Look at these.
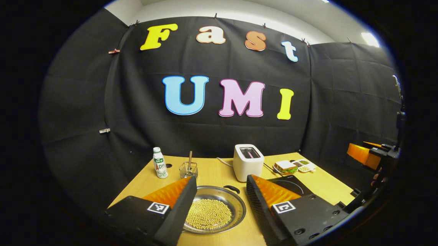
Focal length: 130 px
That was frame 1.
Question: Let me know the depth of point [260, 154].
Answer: 60.3 centimetres.

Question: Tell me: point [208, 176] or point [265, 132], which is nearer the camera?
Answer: Point [208, 176].

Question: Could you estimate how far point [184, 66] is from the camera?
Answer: 78.6 centimetres.

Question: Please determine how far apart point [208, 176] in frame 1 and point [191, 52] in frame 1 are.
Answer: 97.3 centimetres.

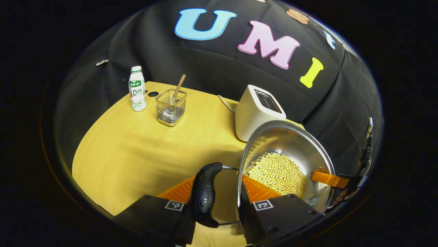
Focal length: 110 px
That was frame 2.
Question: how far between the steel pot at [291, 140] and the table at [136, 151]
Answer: 40.9 centimetres.

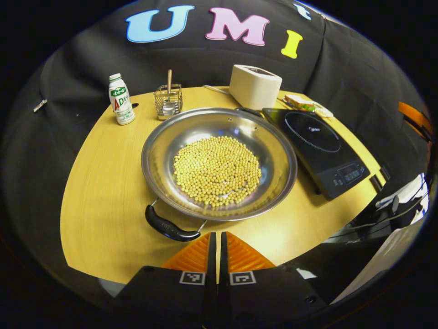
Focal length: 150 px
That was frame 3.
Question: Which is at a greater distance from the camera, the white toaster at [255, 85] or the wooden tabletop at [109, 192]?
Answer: The white toaster.

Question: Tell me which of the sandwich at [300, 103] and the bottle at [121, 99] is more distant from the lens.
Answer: The sandwich.

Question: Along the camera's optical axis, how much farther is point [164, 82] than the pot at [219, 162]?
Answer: 31.6 centimetres.

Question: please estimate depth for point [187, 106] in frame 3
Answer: 49.8 centimetres.

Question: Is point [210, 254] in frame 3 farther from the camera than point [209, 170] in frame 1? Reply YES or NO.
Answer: NO.

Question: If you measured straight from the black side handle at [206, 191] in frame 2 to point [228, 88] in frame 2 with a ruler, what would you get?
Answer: 67.8 centimetres.

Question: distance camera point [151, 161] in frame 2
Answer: 24.2 centimetres.

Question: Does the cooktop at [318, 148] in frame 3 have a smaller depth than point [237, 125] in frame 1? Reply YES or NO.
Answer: YES.

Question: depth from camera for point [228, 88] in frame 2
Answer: 66.7 centimetres.

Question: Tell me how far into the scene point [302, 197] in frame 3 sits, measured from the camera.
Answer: 27.4 centimetres.

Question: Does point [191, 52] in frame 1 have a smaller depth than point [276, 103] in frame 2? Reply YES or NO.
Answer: NO.

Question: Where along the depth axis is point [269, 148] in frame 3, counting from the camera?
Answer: 30.2 centimetres.

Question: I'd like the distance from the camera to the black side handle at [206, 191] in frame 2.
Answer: 7.9 centimetres.

